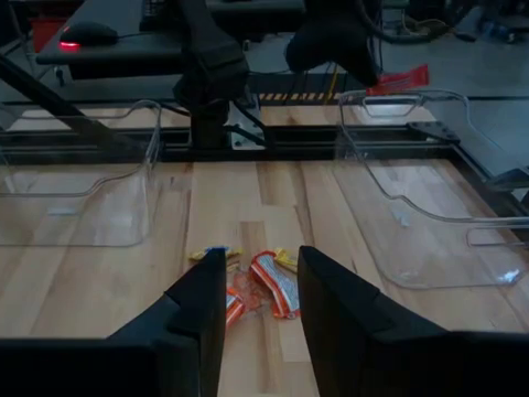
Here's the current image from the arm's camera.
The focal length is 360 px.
From the wrist camera's point of view, how high or low is the red Hi-Chew sweet at (278,282) relative to the gripper's aim in centimeters? Reply in plain English. -> Roughly 14 cm down.
Say the depth of the red Hi-Chew sweet at (278,282). Answer in centimeters. Reply in plain English. -> Roughly 35 cm.
Does the end effector need a leftward or rightward shift to align with the red Hi-Chew sweet at (278,282)? Reply in plain English. -> Looks like right.
